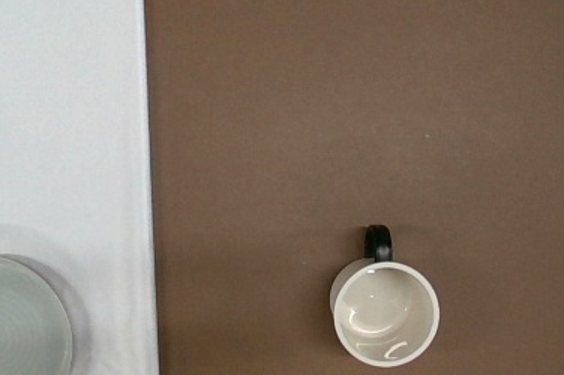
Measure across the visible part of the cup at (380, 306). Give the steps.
Physical size ≈ 10.8 cm
Endpoints: (348, 265), (418, 355)
Apparent size = √((418 - 348)² + (355 - 265)²) = 114 px
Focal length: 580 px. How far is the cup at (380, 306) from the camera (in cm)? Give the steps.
Depth = focal length · physical size / apparent size = 580 · 10.8 / 114 = 54.9 cm
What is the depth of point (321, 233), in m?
0.598
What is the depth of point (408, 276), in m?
0.573
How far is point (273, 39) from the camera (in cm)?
58.1
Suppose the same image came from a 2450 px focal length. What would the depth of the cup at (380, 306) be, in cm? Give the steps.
Depth = focal length · physical size / apparent size = 2450 · 10.8 / 114 = 232.1 cm
